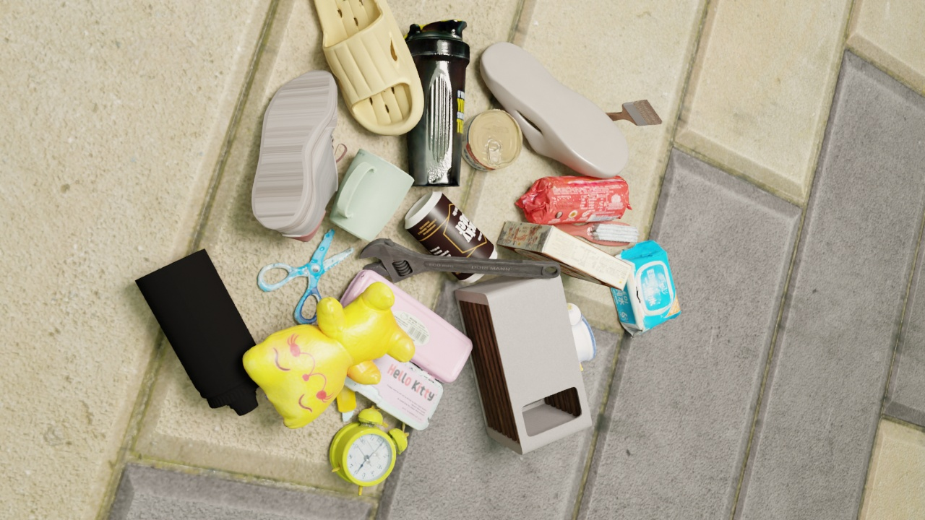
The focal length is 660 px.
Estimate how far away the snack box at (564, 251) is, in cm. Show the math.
Opposite edges: (502, 227), (627, 280)
Physical size parallel to the image plane ≈ 19.7 cm
Size in pixels = sqrt((627 - 502)^2 + (280 - 227)^2) = 136 px
Depth = focal length * physical size / size in pixels = 660 * 19.7 / 136 = 95.6 cm
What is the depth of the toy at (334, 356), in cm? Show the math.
Opposite edges: (259, 387), (393, 294)
Physical size parallel to the image plane ≈ 20.1 cm
Size in pixels = sqrt((393 - 259)^2 + (387 - 294)^2) = 163 px
Depth = focal length * physical size / size in pixels = 660 * 20.1 / 163 = 81.4 cm
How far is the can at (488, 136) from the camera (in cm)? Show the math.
Opposite edges: (492, 109), (492, 170)
Physical size parallel to the image plane ≈ 9.0 cm
Size in pixels = 170 - 109 = 61 px
Depth = focal length * physical size / size in pixels = 660 * 9.0 / 61 = 97.4 cm
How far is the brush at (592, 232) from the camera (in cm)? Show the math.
Opposite edges: (557, 227), (637, 228)
Physical size parallel to the image plane ≈ 12.6 cm
Size in pixels = sqrt((637 - 557)^2 + (228 - 227)^2) = 80 px
Depth = focal length * physical size / size in pixels = 660 * 12.6 / 80 = 104.0 cm
